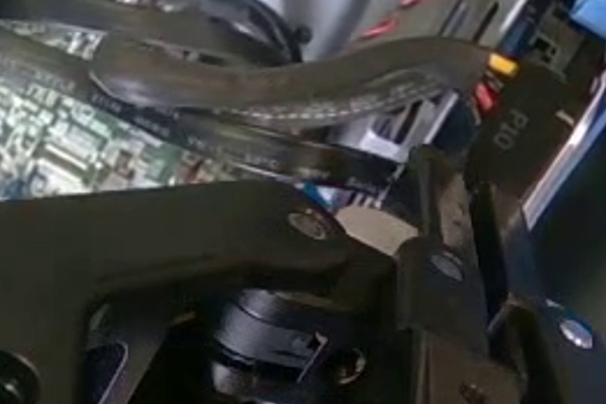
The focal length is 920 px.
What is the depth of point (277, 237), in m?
0.11
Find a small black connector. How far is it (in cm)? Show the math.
Position in the image: (521, 112)
Opposite edges: (494, 184), (555, 72)
Size in the image = sqrt((555 - 494)^2 + (184 - 72)^2) = 128 px
Actual size ≈ 2.2 cm
Depth = focal length * actual size / size in the image = 920 * 2.2 / 128 = 15.8 cm
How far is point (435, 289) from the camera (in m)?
0.12
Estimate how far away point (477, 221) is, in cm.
15.1
